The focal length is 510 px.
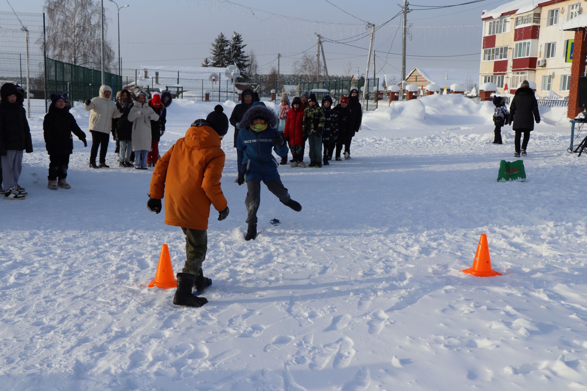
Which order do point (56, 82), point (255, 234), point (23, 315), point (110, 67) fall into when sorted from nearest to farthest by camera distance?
1. point (23, 315)
2. point (255, 234)
3. point (56, 82)
4. point (110, 67)

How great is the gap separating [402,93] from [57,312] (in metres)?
37.8

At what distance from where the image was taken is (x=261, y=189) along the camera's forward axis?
918 centimetres

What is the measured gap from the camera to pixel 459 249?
5742mm

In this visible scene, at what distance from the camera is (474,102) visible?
94.3 feet

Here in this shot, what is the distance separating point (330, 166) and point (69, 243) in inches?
291

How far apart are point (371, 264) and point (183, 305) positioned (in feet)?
6.61

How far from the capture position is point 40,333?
3551 mm

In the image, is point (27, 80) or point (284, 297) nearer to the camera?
point (284, 297)

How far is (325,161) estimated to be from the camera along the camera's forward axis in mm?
12367

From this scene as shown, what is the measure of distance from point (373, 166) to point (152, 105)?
5.28 meters

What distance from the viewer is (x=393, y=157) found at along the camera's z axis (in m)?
13.8

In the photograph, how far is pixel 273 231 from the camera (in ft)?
21.1

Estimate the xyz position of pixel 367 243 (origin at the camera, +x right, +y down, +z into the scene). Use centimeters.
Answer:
(87, 56, 594)

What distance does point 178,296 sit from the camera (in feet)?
13.4

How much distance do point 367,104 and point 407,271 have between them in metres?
30.8

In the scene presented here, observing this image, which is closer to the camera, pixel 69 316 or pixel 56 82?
pixel 69 316

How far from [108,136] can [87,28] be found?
35.1 meters

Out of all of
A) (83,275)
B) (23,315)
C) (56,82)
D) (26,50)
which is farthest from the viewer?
(56,82)

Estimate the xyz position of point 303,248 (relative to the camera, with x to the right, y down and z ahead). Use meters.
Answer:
(0.11, 0.60, 5.72)

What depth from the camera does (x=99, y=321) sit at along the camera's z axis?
377 centimetres

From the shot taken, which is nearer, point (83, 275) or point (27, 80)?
point (83, 275)

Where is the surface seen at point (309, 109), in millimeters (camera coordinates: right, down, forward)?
(359, -1933, 11344)
